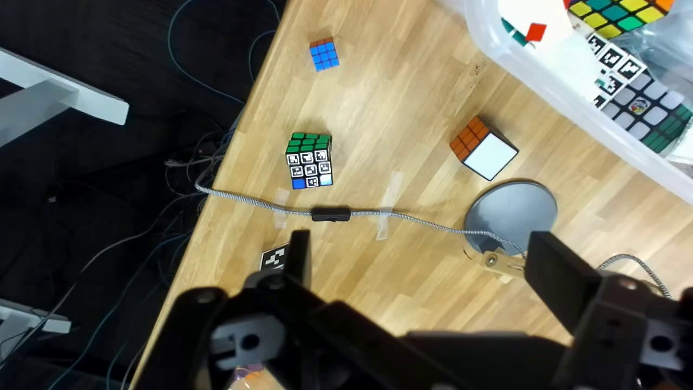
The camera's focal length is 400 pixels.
Input: Depth to the spot at x=662, y=149, please.
Output: 14.9 inches
Input: Depth to the spot at x=650, y=336, please.
Output: 4.5 inches
Input: Depth to the spot at x=316, y=134, please.
Output: 21.8 inches
Input: Depth to the spot at x=109, y=245, please.
Output: 58.7 inches
Input: Depth to the spot at x=53, y=23, please.
Output: 43.6 inches
Input: Depth to the spot at x=675, y=254, please.
Output: 28.2 inches
